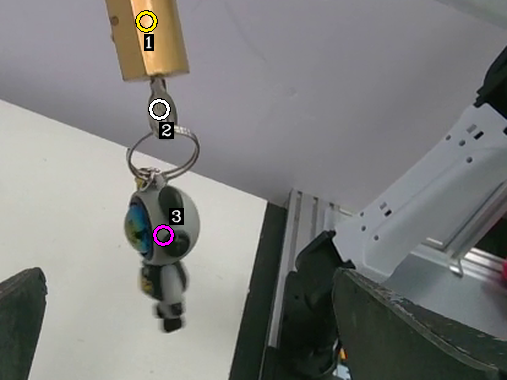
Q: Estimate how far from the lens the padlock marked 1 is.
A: Somewhere near 12.3 centimeters.
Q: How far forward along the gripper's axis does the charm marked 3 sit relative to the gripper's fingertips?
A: I'd say 1.1 centimeters.
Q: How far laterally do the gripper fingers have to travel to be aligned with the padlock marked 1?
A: Roughly 1.1 centimeters to the left for the padlock marked 1.
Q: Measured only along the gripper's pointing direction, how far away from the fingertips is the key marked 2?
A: 2.9 centimeters more.
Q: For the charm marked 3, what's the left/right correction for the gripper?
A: Maybe 0.8 centimeters to the left.
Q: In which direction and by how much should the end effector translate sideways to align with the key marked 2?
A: Something like 0.8 centimeters to the left.
